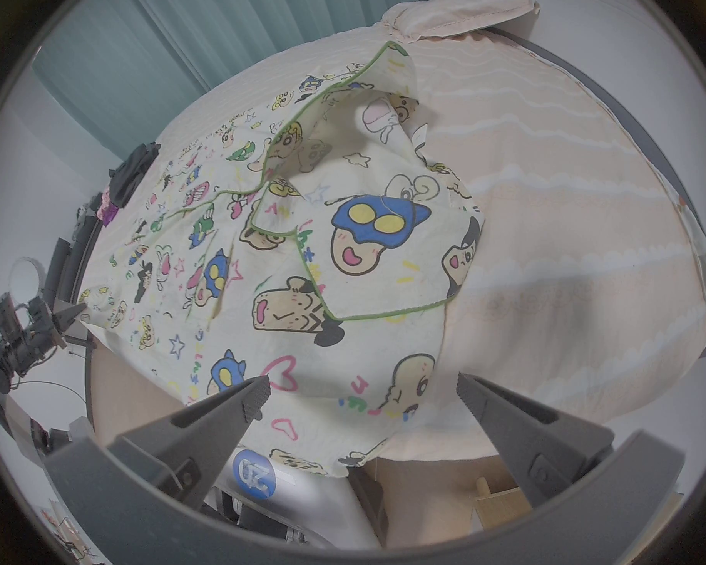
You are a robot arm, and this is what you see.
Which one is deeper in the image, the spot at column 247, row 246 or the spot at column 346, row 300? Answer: The spot at column 247, row 246
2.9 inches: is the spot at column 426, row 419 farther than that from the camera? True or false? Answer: True
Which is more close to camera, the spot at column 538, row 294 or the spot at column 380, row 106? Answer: The spot at column 538, row 294
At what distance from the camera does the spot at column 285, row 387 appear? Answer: 4.2 inches
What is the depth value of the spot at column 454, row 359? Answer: 3.8 inches
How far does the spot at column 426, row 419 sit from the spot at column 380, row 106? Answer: 8.2 inches
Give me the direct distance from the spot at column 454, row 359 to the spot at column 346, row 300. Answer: 2.6 inches
